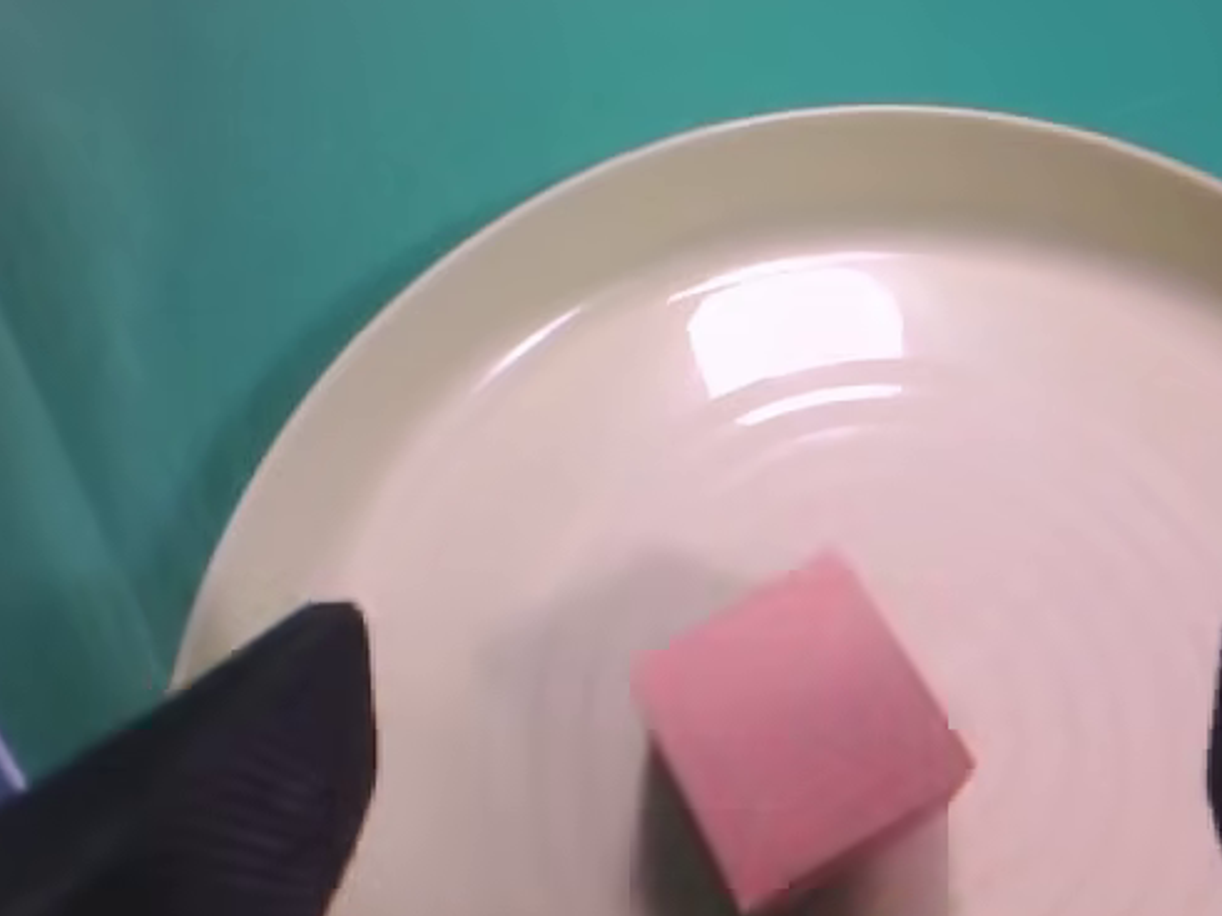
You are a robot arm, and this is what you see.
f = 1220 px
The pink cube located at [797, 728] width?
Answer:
about 3.0 centimetres
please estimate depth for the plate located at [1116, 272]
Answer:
about 20.5 centimetres
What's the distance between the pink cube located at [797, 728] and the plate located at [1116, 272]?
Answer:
about 10.1 centimetres
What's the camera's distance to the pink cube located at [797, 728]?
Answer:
about 13.9 centimetres
